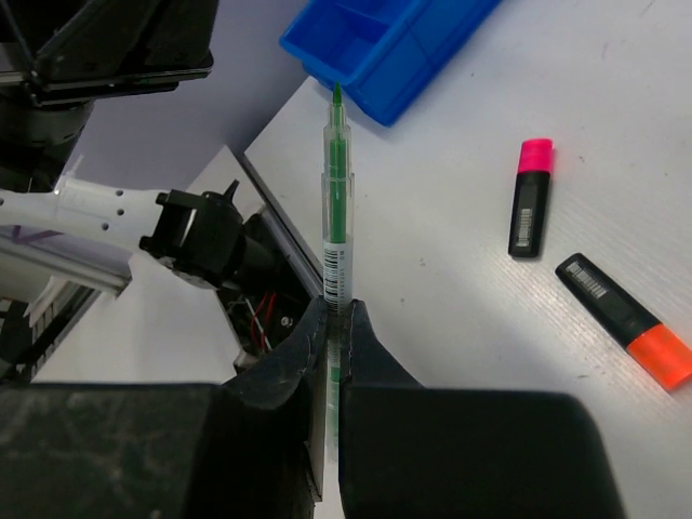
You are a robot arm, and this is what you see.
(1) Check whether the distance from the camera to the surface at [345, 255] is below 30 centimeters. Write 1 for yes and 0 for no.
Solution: 1
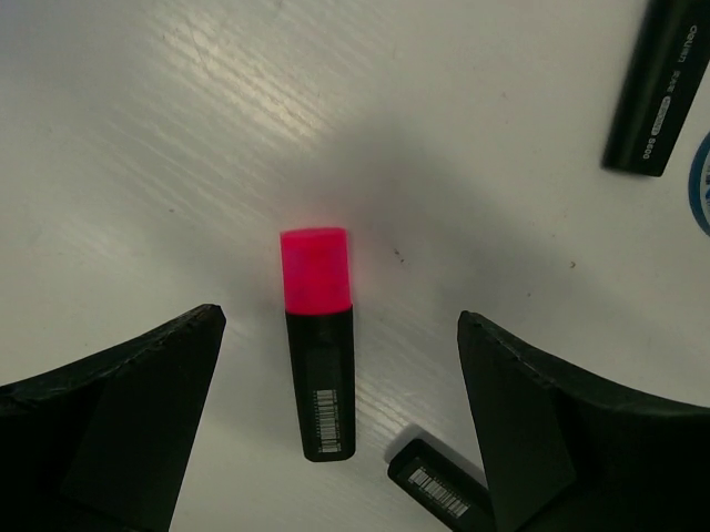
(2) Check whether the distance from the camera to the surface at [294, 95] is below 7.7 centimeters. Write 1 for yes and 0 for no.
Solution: 0
